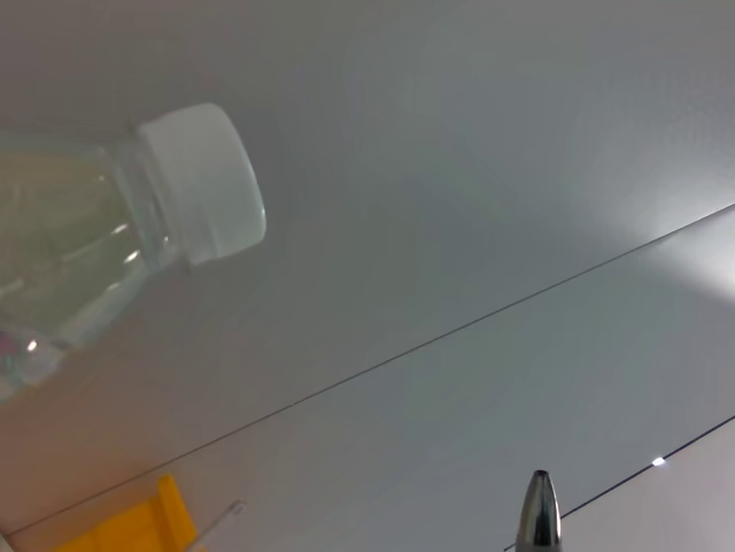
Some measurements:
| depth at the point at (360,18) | 17.0in |
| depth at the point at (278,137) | 17.6in |
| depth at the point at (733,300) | 33.4in |
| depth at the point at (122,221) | 5.4in |
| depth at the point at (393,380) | 24.7in |
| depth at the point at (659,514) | 36.3in |
